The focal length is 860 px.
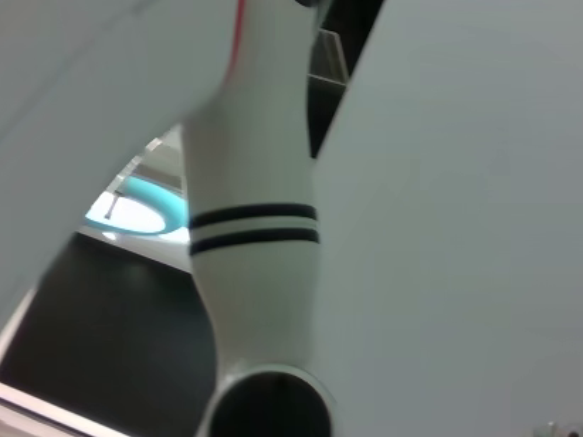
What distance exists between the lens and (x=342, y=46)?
2.89 metres

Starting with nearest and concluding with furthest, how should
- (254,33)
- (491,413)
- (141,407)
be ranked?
(254,33) < (491,413) < (141,407)

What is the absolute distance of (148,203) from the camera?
2907mm

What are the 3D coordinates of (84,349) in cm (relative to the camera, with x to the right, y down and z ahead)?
(-82.9, 52.9, 349.9)

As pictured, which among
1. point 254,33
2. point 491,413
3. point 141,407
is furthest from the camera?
point 141,407

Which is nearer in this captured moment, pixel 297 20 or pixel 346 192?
pixel 297 20

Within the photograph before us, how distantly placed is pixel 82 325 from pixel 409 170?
9.607 feet

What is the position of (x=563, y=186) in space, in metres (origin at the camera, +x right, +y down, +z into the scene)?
(0.250, -0.029, 0.778)

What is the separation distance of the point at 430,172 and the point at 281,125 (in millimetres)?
375

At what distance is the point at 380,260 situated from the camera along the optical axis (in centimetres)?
78.3

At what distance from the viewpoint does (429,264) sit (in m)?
0.78

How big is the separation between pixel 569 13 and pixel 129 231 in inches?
94.62

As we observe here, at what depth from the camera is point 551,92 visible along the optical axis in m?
0.81

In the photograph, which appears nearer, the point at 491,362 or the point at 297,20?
the point at 297,20

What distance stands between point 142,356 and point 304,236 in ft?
10.15

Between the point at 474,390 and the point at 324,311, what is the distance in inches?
5.93

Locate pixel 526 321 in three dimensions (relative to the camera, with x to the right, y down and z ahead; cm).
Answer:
(20.8, 9.1, 74.8)

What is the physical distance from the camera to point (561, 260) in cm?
75.9

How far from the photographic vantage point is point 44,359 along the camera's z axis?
3.52 m

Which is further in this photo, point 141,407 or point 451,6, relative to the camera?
point 141,407

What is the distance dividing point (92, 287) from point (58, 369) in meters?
0.35

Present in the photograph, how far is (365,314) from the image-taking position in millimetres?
770

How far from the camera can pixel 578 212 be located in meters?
0.77
